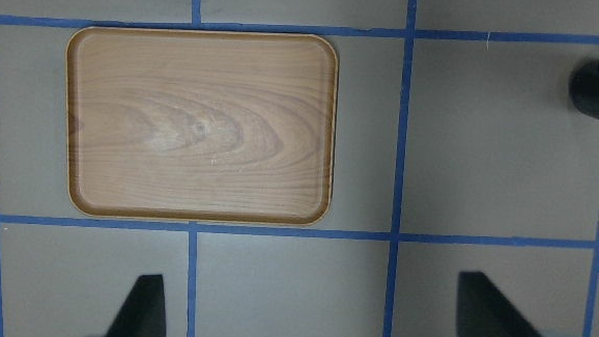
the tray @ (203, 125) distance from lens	55.9 cm.
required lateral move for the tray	Left.
